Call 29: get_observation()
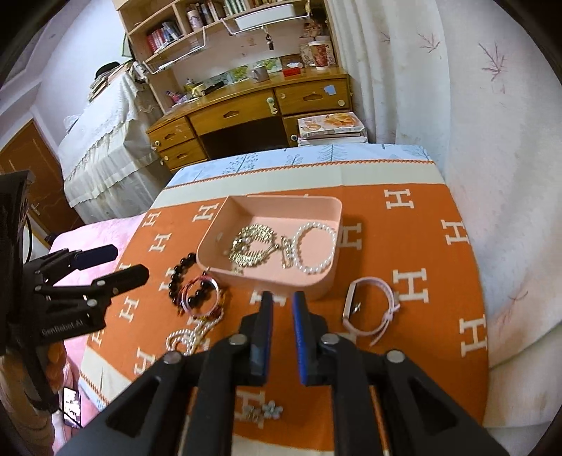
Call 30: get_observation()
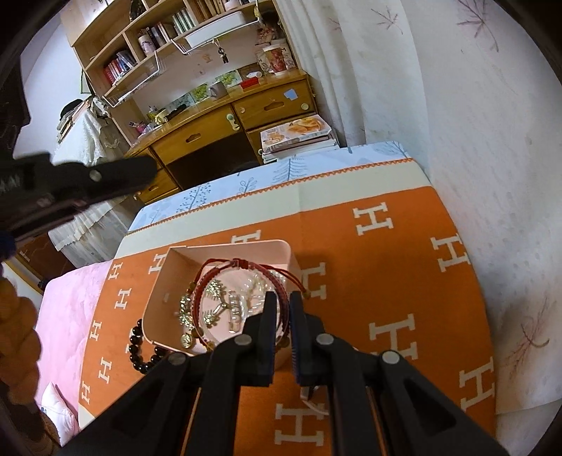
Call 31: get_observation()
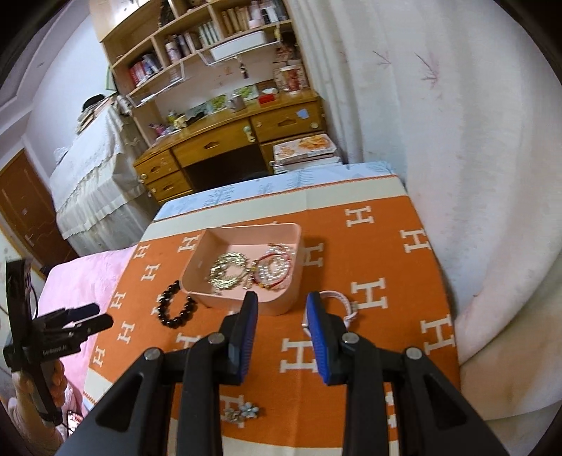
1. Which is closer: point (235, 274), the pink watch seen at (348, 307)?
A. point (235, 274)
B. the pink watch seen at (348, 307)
B
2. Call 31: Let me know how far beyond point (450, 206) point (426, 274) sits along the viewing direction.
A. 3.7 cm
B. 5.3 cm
A
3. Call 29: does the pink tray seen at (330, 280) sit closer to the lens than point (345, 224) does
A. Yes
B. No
A
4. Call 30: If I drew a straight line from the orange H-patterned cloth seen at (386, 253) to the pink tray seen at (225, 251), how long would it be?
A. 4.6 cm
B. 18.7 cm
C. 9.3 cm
B
